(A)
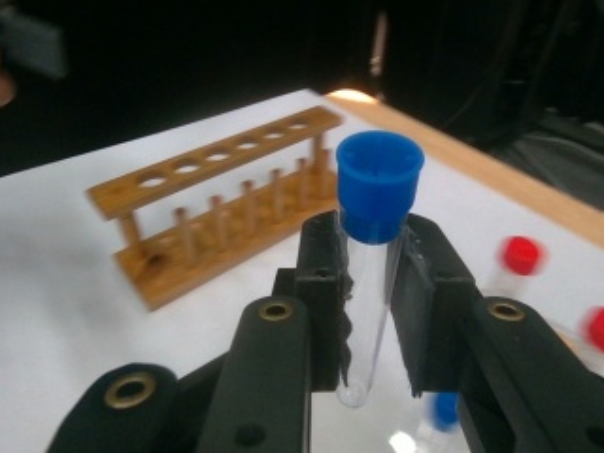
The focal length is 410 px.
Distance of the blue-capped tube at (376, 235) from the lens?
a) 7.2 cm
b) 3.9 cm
a
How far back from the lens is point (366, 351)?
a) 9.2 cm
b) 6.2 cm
a
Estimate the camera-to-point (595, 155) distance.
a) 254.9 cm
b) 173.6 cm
b
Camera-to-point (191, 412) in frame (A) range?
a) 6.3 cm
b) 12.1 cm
a
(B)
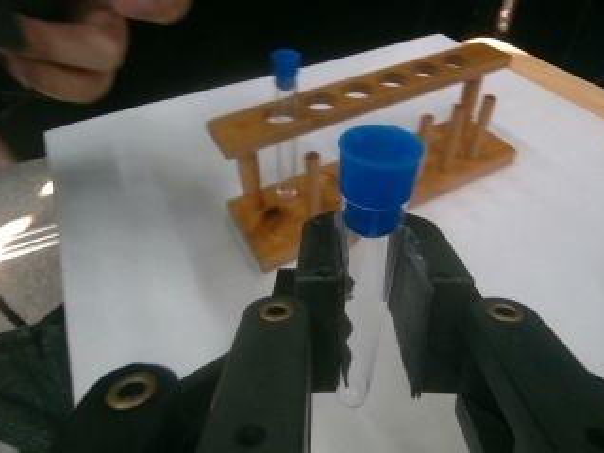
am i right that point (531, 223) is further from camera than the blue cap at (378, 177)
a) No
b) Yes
b
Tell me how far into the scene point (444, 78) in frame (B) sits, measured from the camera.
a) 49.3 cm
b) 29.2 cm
b
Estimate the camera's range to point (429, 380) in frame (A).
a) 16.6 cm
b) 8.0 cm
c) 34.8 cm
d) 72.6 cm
b
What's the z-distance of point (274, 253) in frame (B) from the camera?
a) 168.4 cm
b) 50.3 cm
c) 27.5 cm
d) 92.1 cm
c
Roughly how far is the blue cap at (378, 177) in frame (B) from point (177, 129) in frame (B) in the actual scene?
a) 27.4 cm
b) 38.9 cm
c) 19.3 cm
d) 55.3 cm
b
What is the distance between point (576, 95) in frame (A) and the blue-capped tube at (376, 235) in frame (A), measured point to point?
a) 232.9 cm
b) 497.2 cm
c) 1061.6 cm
a
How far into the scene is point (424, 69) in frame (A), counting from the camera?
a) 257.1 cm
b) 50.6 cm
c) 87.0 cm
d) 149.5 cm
d
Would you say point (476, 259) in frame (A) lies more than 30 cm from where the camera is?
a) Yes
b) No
a
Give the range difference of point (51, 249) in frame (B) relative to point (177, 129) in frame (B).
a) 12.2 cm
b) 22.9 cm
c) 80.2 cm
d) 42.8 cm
c
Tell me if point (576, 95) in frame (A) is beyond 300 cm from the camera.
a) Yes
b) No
b
